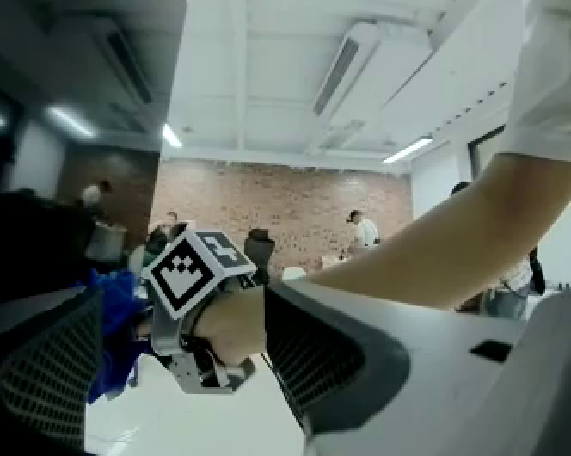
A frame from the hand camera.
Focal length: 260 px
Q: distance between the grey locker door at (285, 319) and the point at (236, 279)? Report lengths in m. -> Not found
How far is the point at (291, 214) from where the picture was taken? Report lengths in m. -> 4.79
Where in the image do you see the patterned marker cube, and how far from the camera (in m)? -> (196, 271), 0.24 meters
